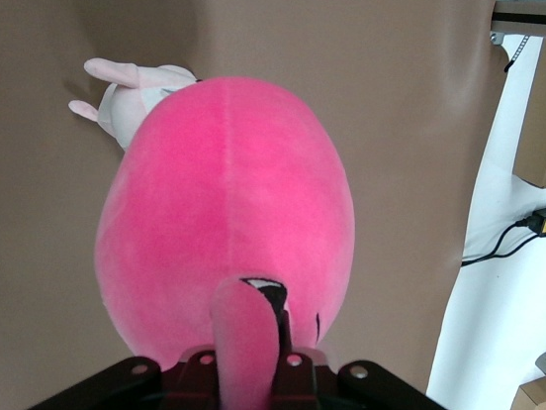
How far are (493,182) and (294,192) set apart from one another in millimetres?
673

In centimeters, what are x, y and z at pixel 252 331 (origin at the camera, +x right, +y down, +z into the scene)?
(-0.6, 3.9, 11.8)

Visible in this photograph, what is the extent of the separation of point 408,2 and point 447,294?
1.952ft

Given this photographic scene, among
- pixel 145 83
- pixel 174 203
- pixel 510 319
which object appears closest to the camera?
pixel 174 203

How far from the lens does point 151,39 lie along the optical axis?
44.8 centimetres

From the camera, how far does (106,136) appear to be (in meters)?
0.487

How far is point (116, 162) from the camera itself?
50.7 centimetres

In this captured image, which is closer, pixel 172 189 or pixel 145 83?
pixel 172 189

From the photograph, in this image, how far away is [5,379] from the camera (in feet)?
2.020

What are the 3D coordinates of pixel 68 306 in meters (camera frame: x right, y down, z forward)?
(-0.309, 0.153, 0.586)

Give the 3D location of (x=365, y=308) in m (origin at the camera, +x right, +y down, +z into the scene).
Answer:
(0.186, 0.208, 0.765)

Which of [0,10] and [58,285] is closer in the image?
[0,10]

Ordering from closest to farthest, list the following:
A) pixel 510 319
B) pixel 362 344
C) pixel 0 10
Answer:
1. pixel 0 10
2. pixel 362 344
3. pixel 510 319

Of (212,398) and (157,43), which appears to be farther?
(157,43)

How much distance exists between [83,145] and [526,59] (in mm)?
673

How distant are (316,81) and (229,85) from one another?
346mm

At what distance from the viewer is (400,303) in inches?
30.99

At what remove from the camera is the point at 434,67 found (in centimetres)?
55.4

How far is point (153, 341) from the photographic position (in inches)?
6.21

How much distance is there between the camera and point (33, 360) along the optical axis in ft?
2.014

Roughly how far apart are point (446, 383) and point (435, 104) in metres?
0.785

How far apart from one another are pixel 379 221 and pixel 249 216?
542 mm

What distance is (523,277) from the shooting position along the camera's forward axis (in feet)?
2.869
